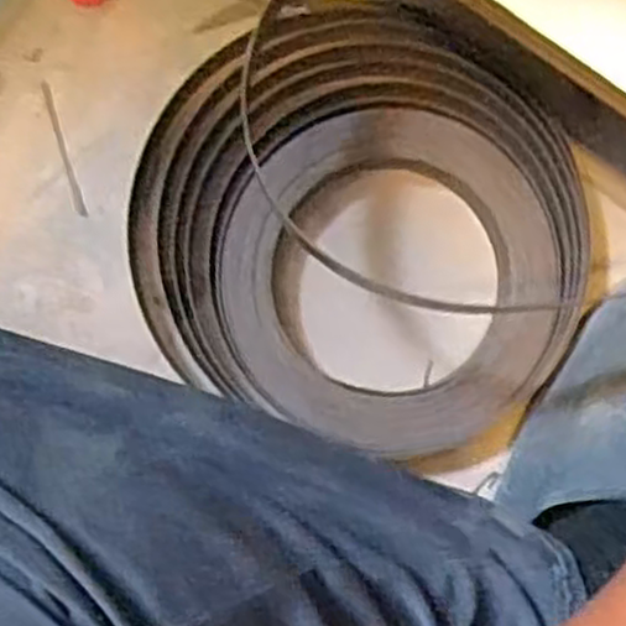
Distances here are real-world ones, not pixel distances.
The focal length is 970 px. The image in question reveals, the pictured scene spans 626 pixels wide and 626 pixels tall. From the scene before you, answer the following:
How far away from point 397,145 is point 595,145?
110 mm

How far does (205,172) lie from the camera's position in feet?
1.731

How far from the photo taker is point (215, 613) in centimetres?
27.5

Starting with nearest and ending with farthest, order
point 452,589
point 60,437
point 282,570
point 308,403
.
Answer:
point 60,437 < point 282,570 < point 452,589 < point 308,403

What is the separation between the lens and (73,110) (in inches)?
21.82

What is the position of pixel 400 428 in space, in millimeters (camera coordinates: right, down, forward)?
(47, 63, 525)

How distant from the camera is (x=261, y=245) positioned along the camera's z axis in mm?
524

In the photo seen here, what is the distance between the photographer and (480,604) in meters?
0.383

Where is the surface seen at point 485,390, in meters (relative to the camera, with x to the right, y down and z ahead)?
(0.094, 0.042, 0.526)

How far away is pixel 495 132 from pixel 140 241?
200 mm

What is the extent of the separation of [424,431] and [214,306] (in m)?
0.133

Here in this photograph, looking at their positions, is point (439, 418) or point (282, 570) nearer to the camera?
point (282, 570)

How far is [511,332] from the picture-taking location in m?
0.522

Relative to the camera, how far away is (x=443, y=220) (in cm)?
55.4

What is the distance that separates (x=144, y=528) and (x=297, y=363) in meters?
0.262

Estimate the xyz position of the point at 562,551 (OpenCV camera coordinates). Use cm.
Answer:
(11.0, 10.5, 42.2)

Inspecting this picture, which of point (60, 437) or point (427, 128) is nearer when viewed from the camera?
point (60, 437)

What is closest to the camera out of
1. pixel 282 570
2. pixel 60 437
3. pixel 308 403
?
pixel 60 437

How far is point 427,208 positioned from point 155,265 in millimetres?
156

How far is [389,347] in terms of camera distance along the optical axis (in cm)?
54.8

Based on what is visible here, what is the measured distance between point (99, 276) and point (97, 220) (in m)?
0.031

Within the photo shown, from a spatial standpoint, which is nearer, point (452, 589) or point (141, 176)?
point (452, 589)

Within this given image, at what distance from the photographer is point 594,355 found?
52.1 centimetres
